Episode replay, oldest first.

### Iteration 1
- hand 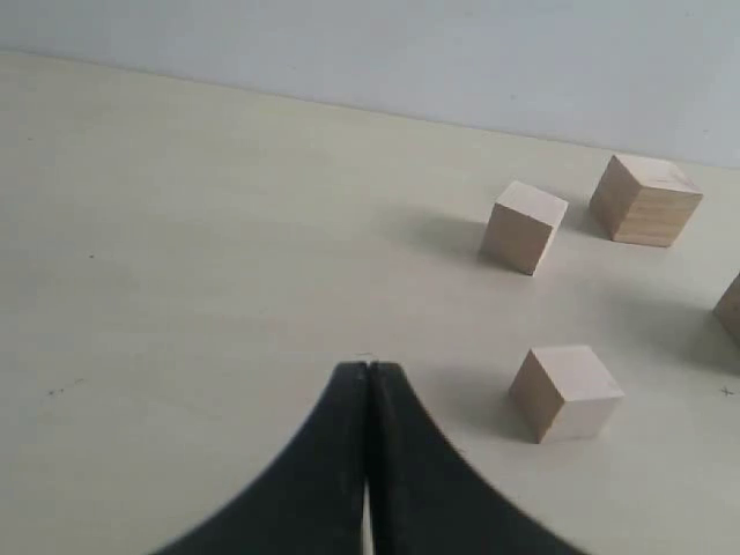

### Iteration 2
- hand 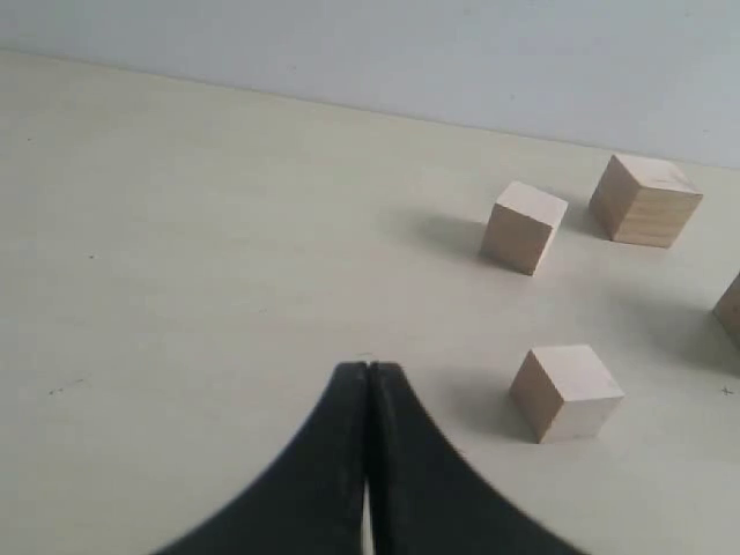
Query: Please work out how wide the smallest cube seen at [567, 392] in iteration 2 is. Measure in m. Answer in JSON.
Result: {"answer_m": 0.054}
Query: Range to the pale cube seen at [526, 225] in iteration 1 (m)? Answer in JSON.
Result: {"answer_m": 0.437}
